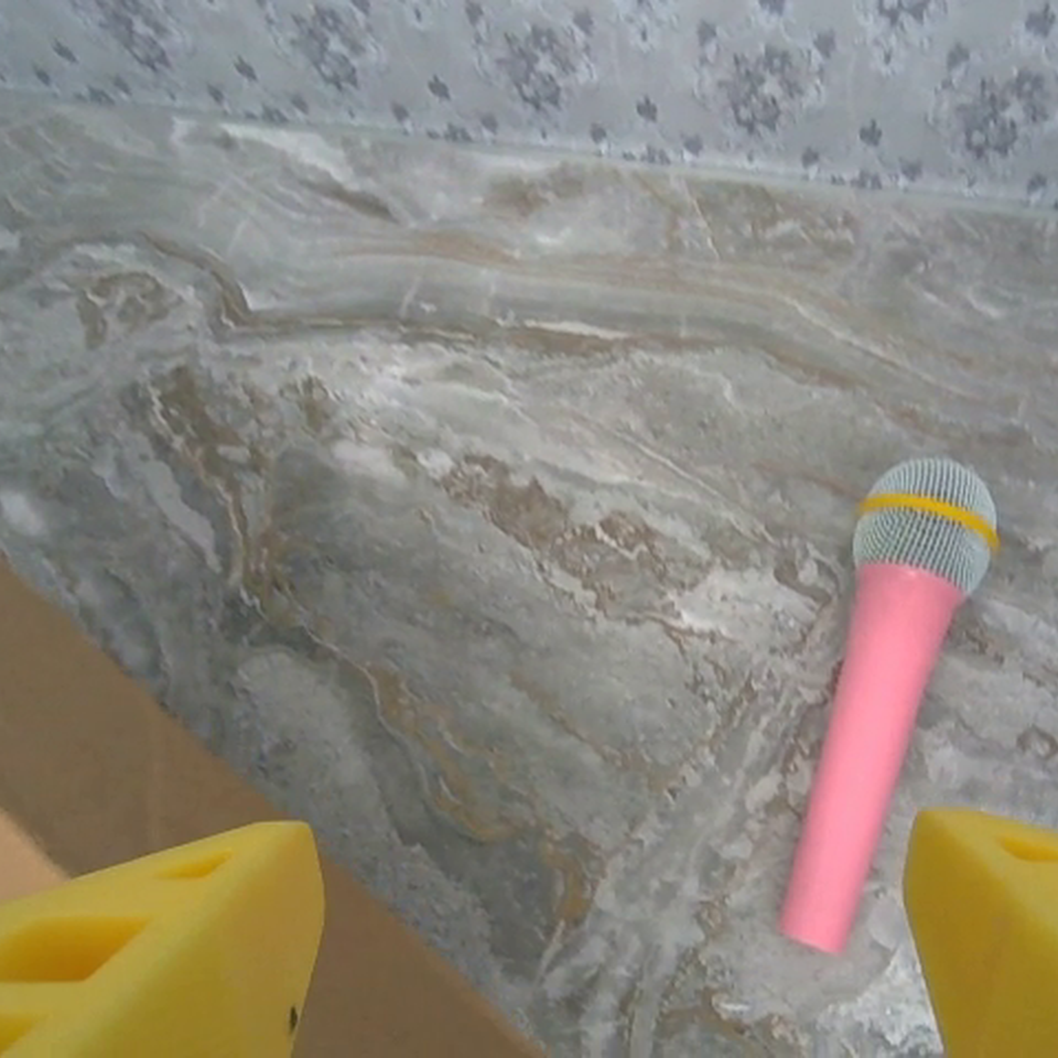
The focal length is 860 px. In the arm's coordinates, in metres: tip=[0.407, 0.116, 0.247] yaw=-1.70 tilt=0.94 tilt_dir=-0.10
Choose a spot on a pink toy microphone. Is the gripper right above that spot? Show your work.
Pink toy microphone: pixel (924, 530)
Going straight down, the gripper lands at: (646, 950)
Offset right in the image ≈ 0.105 m
Offset up in the image ≈ 0.131 m
Image right, in the arm's axes = (cos(yaw), sin(yaw)) = (cos(-1.70), sin(-1.70)) = (-0.129, -0.992)
Image up, in the arm's axes = (-sin(yaw), cos(yaw)) = (0.992, -0.129)
Move = offset right × image right + offset up × image up = 0.105 × (-0.129, -0.992) + 0.131 × (0.992, -0.129) = (0.116, -0.121) m
New position = tip + move = (0.407, 0.116) + (0.116, -0.121) = (0.523, -0.005) m
Length of the move = √(0.116² + (-0.121)²) = 0.168 m
Lined up (within 0.02 m)? 0.168 ≥ 0.02, so no
